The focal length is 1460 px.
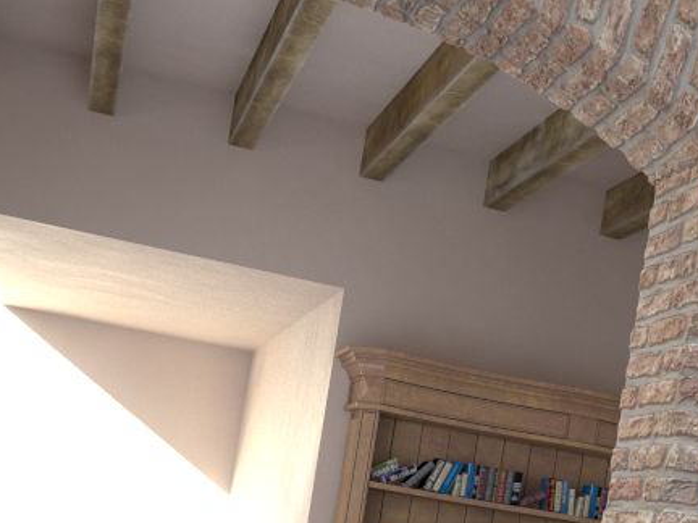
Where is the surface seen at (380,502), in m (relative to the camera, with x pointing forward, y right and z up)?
(6.07, 0.12, -0.99)

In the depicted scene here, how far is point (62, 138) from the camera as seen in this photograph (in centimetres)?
610

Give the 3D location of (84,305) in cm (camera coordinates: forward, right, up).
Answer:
(827, -139, -26)

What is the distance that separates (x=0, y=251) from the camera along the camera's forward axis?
6.91m

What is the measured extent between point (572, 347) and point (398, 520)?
1.09 metres

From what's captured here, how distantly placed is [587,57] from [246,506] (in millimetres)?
5030

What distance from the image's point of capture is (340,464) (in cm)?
610

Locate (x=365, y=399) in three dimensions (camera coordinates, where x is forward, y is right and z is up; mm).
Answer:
(5881, 62, -541)

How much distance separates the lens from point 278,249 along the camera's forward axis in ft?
20.3

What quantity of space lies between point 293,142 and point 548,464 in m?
1.68

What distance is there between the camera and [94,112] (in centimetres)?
614

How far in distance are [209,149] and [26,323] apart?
9.98ft

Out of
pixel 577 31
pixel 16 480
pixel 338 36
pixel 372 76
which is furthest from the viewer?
pixel 16 480

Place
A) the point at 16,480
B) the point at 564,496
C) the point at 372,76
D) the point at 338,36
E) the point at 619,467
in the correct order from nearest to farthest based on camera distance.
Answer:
the point at 619,467 < the point at 338,36 < the point at 372,76 < the point at 564,496 < the point at 16,480

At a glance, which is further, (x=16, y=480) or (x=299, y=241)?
(x=16, y=480)

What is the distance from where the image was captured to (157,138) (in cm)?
617

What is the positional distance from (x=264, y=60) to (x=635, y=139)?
6.11 ft

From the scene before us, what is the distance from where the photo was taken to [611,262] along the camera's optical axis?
647 cm

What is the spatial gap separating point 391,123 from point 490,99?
1.32ft

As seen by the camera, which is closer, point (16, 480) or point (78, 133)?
point (78, 133)

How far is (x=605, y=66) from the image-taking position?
347 centimetres

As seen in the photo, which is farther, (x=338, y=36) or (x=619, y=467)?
(x=338, y=36)

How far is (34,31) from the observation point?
19.6ft
